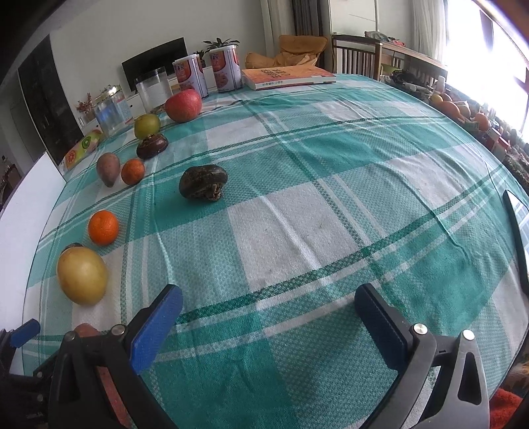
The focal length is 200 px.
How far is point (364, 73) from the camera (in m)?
1.40
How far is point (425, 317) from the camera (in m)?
0.09
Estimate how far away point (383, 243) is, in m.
0.13
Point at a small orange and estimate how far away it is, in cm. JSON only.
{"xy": [103, 225], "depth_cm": 14.1}
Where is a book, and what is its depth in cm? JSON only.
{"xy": [258, 79], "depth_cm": 36.5}
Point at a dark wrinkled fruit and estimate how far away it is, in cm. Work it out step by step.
Pixel: (202, 181)
Edges: (201, 198), (205, 165)
Span in pixels = sqrt((205 - 201)^2 + (198 - 165)^2) = 33 px
Actual span ≈ 2.7 cm
Distance = focal length * actual span / span in pixels = 200 * 2.7 / 33 = 16.4 cm
